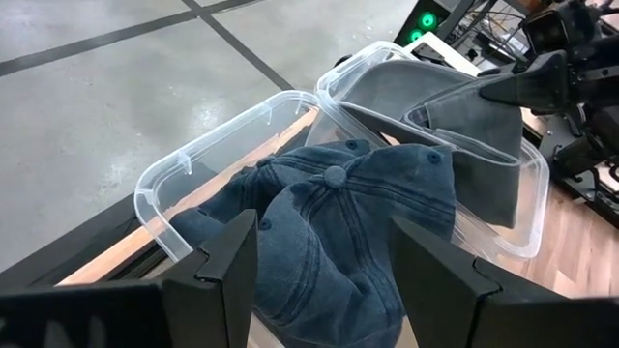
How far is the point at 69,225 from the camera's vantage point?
3.484 ft

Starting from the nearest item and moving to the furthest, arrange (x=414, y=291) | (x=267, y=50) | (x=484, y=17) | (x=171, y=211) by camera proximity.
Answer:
(x=414, y=291)
(x=171, y=211)
(x=267, y=50)
(x=484, y=17)

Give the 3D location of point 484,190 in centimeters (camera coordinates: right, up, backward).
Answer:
(14.8, -1.2, -26.8)

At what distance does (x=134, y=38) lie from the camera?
1.609 metres

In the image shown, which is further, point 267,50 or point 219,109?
point 267,50

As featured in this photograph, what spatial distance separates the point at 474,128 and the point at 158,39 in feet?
5.902

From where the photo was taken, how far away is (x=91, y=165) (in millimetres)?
1194

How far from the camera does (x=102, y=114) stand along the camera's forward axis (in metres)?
1.322

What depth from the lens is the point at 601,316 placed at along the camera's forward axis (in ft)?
0.128

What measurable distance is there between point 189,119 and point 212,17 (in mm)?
832

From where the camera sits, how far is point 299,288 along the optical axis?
0.178 meters

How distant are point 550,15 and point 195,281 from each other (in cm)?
43.9

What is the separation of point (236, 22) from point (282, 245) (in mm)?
2071

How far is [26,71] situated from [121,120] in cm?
45.2

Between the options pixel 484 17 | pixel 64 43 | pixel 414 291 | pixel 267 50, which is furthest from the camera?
pixel 484 17

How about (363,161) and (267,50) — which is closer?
(363,161)

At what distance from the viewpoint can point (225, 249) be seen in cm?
7.7

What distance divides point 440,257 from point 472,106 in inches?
11.39

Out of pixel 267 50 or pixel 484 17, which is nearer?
pixel 267 50

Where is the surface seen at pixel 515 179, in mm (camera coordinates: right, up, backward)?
(170, -2, -260)

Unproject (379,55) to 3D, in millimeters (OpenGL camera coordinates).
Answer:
(84, 151, -388)

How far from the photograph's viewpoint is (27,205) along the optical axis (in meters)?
1.059

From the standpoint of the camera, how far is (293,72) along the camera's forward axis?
1845mm
